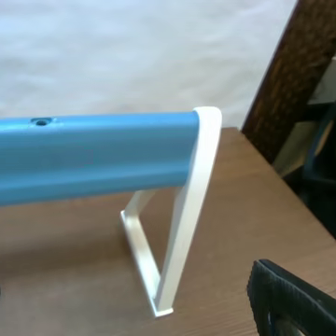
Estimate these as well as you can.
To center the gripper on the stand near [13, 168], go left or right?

To center on the stand near [13, 168], the arm must translate left.

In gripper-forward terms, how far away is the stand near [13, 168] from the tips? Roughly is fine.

For the fingertips to be even with the stand near [13, 168], the arm must advance 5 in.

